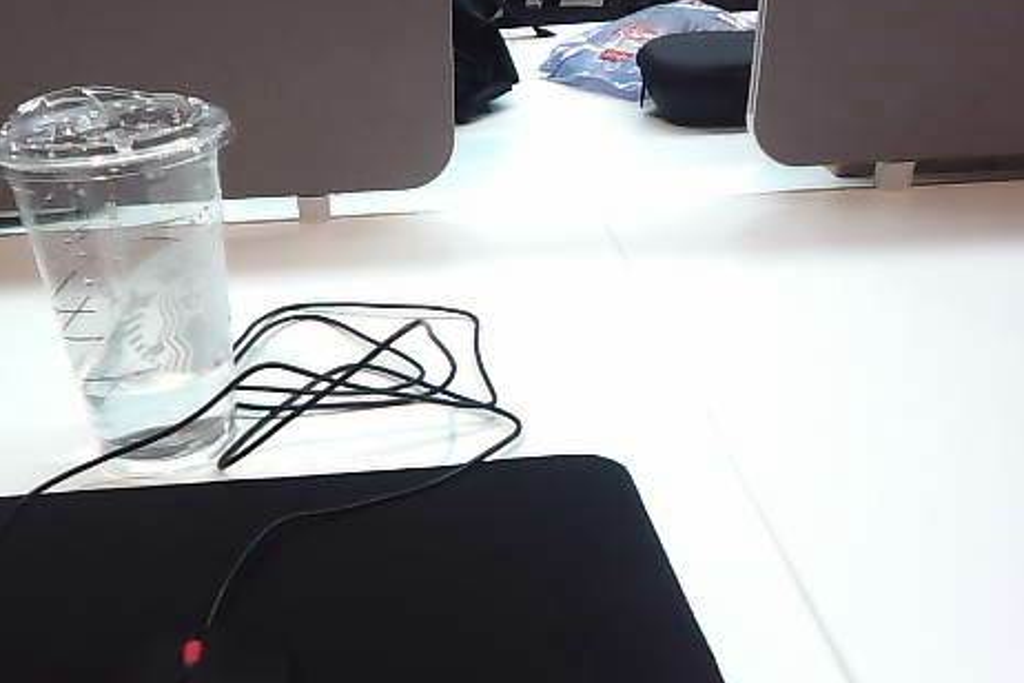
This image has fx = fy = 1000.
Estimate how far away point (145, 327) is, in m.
0.409
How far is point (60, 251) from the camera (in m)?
0.389
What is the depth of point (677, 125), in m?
0.888
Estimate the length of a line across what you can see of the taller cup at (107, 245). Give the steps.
Actual size: about 15.5 cm
Endpoints: (106, 87), (110, 448)
Apparent size = sqrt((110 - 106)^2 + (448 - 87)^2) = 361 px
